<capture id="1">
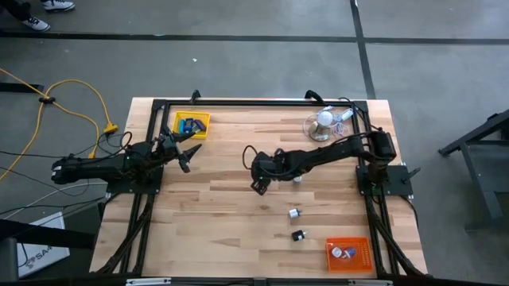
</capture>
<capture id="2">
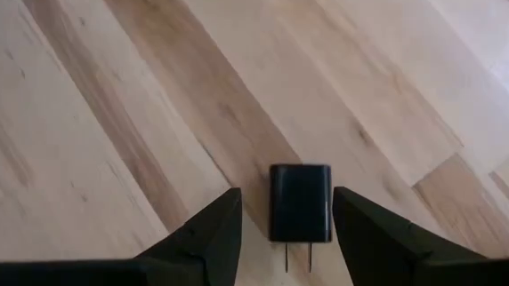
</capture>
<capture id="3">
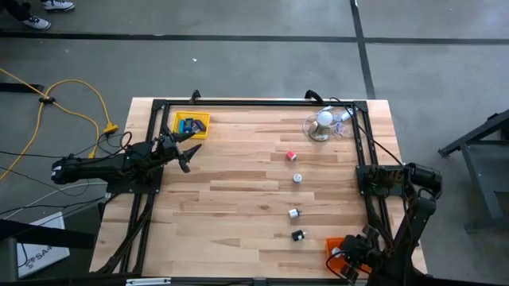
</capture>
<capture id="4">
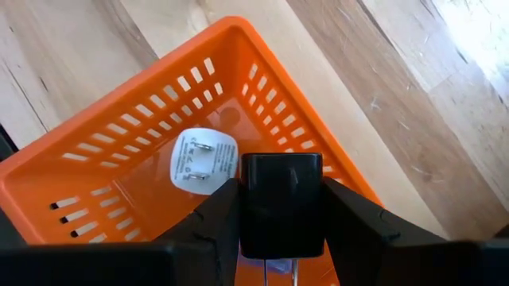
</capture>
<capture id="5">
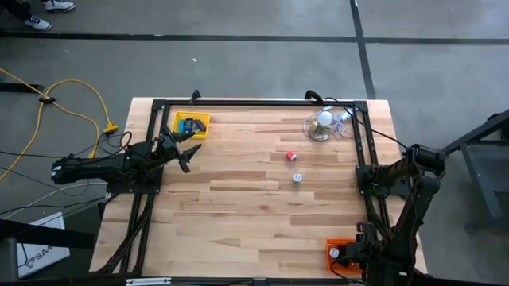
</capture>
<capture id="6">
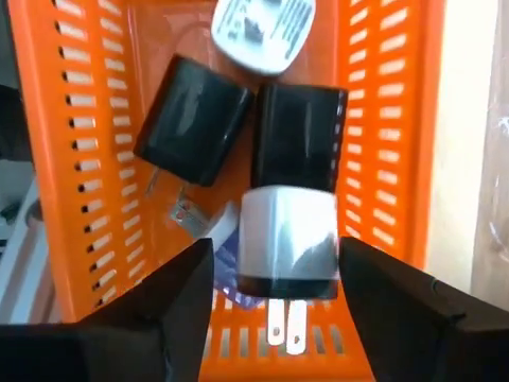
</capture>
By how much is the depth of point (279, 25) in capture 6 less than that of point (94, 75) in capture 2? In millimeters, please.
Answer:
82 mm
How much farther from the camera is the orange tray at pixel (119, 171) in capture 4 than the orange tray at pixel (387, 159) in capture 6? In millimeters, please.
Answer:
31 mm
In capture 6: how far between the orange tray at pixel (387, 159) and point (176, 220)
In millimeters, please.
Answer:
94 mm
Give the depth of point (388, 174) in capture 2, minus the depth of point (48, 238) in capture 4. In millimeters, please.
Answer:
74 mm
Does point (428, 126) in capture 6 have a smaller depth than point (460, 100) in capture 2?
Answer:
yes
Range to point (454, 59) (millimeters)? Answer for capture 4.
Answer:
176 mm
